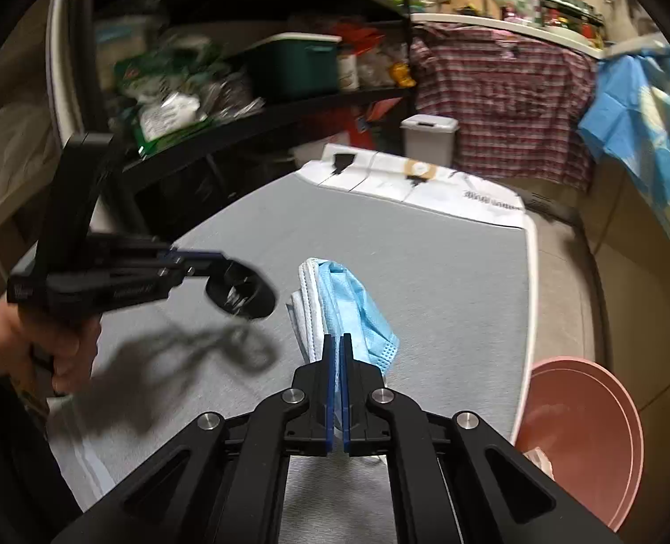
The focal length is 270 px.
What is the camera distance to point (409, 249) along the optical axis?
0.323 m

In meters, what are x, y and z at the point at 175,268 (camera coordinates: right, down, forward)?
(-0.109, -0.003, 0.164)

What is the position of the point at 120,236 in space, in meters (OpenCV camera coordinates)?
(-0.171, -0.029, 0.166)

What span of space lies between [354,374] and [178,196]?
57.0 centimetres

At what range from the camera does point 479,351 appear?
0.201m

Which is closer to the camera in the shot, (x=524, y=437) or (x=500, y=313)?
(x=500, y=313)

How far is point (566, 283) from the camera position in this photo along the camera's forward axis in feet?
2.129

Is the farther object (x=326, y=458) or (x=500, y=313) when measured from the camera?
(x=500, y=313)

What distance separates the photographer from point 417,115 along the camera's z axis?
96.4 centimetres

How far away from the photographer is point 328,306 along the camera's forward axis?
145mm

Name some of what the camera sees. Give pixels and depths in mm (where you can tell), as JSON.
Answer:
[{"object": "dark shelf", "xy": [248, 120], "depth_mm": 408}, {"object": "green bin", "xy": [292, 63], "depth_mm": 461}, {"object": "pink tub", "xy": [594, 430]}]

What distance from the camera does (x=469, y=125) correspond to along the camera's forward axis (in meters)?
0.908

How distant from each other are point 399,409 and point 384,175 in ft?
1.551

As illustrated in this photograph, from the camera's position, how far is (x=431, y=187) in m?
0.435

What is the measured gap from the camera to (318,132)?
71.1 cm

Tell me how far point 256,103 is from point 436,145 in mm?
687

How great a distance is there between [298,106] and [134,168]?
355 millimetres

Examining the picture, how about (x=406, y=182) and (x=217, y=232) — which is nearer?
(x=217, y=232)
